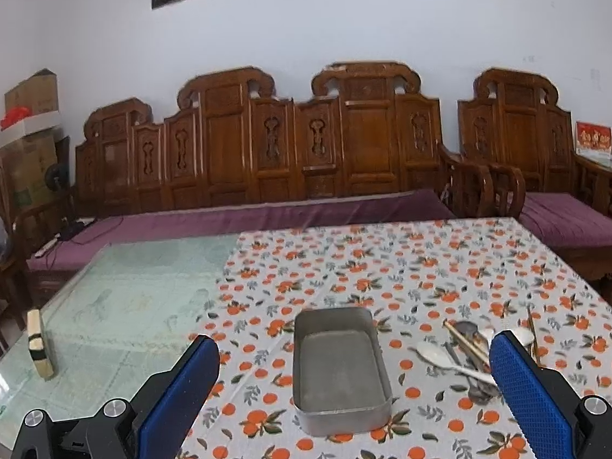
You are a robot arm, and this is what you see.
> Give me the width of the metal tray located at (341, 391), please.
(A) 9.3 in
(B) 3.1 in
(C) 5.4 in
(C) 5.4 in
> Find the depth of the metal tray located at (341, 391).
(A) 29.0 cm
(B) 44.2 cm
(B) 44.2 cm
